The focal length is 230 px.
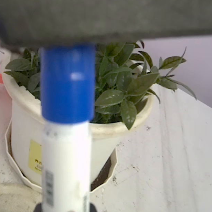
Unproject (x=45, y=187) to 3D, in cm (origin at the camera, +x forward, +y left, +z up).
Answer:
(5.8, 1.6, -1.9)

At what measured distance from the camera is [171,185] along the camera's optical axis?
377mm

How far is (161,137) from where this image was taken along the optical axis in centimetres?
44.7

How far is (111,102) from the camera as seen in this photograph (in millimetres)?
187

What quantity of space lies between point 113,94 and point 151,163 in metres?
0.23

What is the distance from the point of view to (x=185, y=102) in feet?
1.83

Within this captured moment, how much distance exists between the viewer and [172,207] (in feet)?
1.15

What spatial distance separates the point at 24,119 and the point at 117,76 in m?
0.10

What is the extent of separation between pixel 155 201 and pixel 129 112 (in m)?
0.20

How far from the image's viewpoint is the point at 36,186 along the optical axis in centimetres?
27.7

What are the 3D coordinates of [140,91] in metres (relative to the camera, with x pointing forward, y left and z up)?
(0.189, -0.025, 0.011)

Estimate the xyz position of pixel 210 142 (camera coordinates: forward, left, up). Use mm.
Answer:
(484, -190, -60)

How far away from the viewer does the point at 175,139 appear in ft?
1.49

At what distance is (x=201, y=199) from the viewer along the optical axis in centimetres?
37.9

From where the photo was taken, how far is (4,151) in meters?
0.31
